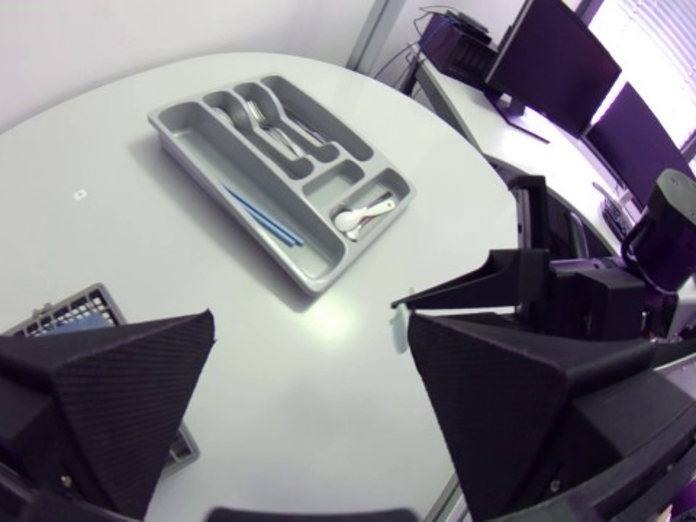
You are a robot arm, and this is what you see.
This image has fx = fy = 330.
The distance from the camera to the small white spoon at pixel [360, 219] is 48.3 cm.
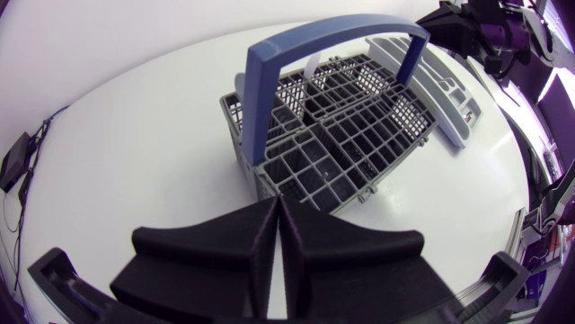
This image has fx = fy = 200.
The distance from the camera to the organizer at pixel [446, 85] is 39.2 cm.
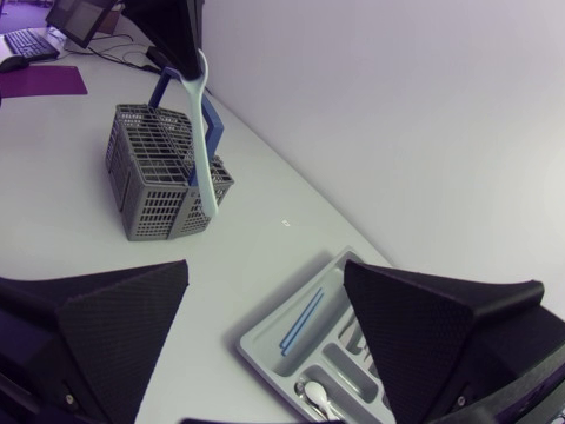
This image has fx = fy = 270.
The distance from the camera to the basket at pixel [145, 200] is 31.1 cm.
